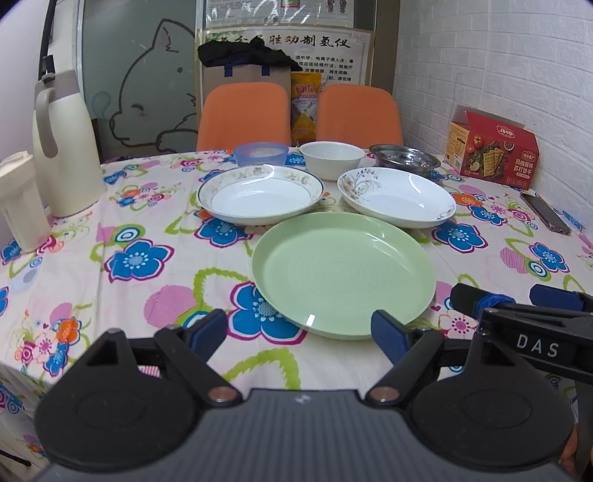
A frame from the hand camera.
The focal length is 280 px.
1. Point [315, 221] or point [264, 333]: which one is farther away from the camera?
Options: point [315, 221] | point [264, 333]
point [315, 221]
2. How far is point [264, 333] located from point [315, 221]?
Options: 0.16 meters | 0.47 meters | 0.10 meters | 0.28 meters
0.16 meters
3. From where this photo was taken, how far away is point [292, 40]?
Options: 9.53 meters | 4.73 meters | 2.35 meters | 1.17 meters
1.17 meters
